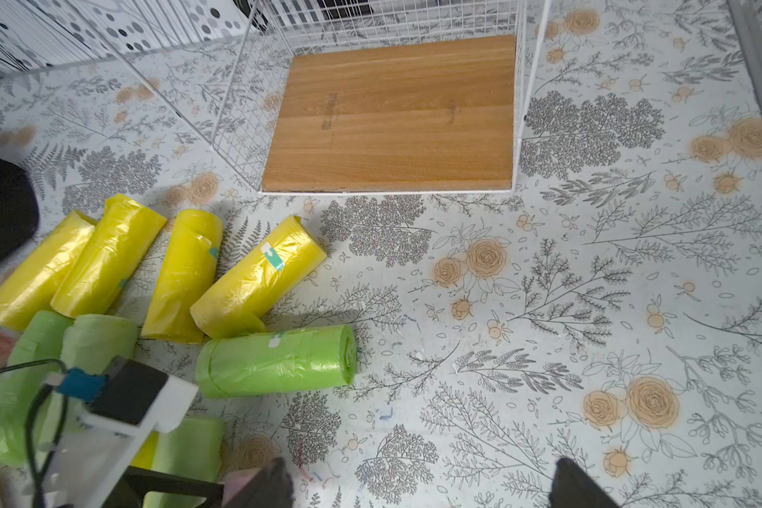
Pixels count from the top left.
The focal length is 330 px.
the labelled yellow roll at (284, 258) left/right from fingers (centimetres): 13.4 to the left
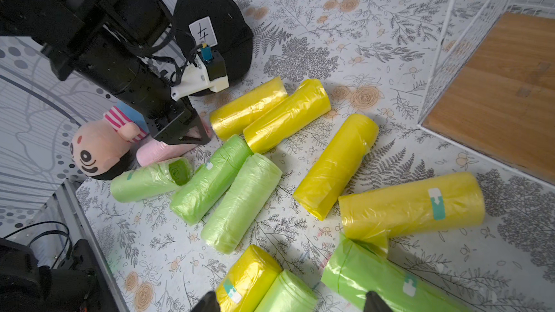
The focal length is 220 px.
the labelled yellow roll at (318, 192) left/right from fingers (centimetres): 3.1 to the right
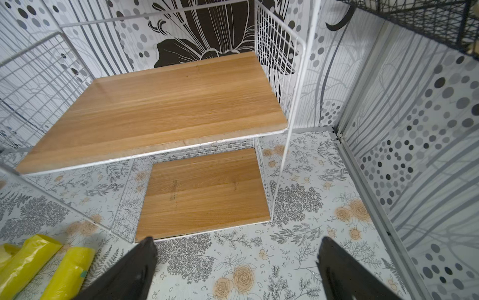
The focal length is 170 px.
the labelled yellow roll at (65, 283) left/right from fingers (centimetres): 29.6 to the left
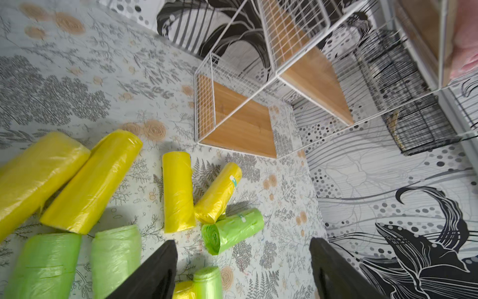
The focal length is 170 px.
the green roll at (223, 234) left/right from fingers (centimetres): 3.5 to the left
